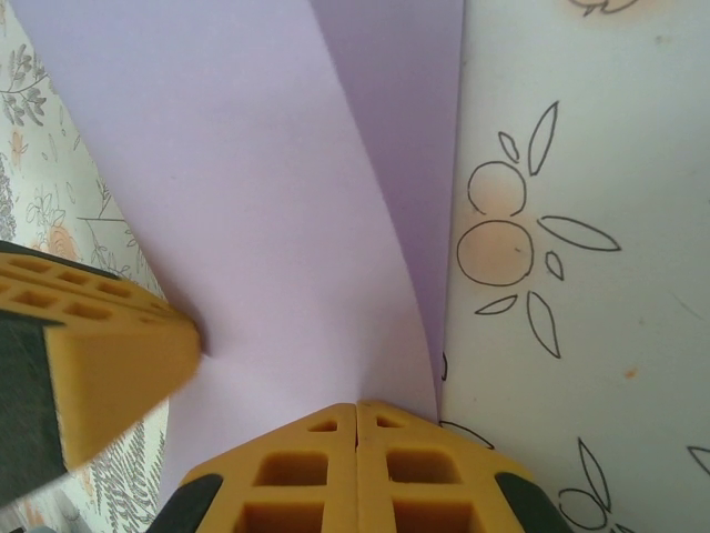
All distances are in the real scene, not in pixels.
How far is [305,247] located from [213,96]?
47 millimetres

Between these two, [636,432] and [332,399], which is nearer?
[636,432]

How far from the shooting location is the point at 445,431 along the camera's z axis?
77mm

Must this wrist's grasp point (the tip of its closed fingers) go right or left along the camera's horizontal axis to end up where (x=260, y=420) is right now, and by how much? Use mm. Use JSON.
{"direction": "left", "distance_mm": 27}

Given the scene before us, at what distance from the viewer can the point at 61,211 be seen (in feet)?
0.653

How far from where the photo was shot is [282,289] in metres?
0.104

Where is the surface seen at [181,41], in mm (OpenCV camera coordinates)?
(-46, -59, 114)

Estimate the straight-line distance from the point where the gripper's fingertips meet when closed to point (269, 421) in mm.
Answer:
35

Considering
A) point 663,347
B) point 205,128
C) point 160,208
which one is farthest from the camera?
point 160,208

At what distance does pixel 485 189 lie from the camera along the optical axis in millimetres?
70

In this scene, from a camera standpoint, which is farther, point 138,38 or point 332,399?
point 138,38

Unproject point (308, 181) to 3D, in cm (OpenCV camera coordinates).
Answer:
(-1.0, -1.8, 9.3)

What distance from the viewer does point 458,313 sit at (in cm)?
7.6

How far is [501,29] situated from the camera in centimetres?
6.4

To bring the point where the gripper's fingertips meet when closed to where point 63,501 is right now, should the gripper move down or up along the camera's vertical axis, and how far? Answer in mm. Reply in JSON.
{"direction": "down", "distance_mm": 119}

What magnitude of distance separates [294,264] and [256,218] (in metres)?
0.016

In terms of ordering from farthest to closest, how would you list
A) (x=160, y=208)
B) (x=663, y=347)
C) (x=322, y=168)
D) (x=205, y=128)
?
(x=160, y=208)
(x=205, y=128)
(x=322, y=168)
(x=663, y=347)

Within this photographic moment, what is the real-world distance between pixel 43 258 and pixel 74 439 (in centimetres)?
6.6

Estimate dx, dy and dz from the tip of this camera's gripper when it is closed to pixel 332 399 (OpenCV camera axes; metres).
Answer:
(-0.006, -0.004, 0.007)

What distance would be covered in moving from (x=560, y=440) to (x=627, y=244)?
1.25 inches

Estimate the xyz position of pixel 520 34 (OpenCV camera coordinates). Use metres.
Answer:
(0.024, -0.033, 0.063)

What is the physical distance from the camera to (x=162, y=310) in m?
0.131

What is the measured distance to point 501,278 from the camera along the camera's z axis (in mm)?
70

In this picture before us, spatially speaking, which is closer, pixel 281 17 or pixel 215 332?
pixel 281 17

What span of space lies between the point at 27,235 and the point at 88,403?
0.193 m

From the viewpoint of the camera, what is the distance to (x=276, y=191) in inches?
3.95
